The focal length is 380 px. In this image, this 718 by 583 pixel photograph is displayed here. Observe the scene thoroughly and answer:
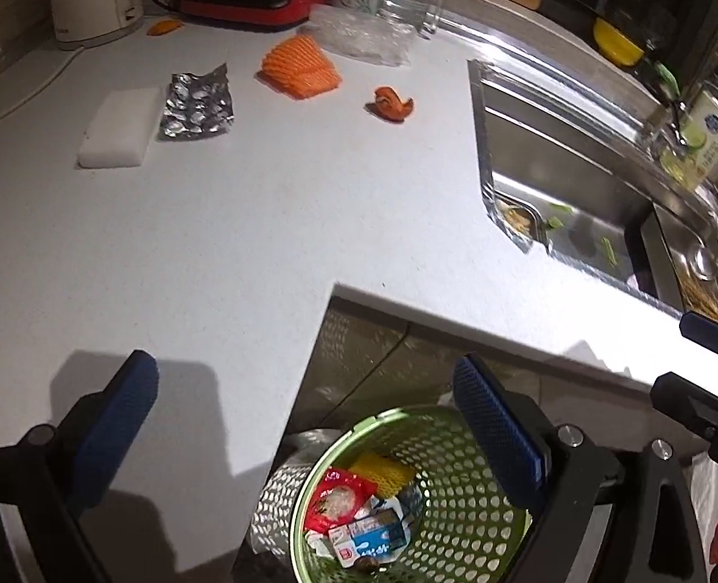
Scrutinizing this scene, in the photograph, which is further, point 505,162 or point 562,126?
point 505,162

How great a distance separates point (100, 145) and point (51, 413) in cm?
21.1

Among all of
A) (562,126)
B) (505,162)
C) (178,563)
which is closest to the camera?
(178,563)

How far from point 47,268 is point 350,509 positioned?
0.513 m

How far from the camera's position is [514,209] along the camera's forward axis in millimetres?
644

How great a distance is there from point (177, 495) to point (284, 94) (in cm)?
35.9

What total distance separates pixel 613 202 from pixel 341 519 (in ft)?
2.553

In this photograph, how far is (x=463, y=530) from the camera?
43.0 centimetres

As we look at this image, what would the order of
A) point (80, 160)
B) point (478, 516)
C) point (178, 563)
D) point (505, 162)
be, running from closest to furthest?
point (178, 563)
point (80, 160)
point (478, 516)
point (505, 162)

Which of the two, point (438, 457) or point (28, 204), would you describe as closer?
point (28, 204)

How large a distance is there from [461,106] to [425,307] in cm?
29.1

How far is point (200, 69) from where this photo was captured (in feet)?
1.114

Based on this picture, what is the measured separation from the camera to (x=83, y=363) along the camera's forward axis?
6.87 inches

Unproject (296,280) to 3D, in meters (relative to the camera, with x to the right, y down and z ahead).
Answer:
(-0.040, -0.007, 0.238)

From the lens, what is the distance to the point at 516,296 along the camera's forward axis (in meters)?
0.276

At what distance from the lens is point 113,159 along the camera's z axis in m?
0.240

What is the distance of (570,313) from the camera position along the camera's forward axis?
0.925 feet

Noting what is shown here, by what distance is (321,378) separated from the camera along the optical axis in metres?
0.434

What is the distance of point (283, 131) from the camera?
12.12 inches

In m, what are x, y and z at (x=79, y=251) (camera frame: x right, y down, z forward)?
(-0.192, -0.024, 0.206)

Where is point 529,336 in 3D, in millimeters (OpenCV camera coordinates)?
(129, 36, 260)

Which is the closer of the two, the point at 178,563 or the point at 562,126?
the point at 178,563

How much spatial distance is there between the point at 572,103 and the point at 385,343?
56.9cm
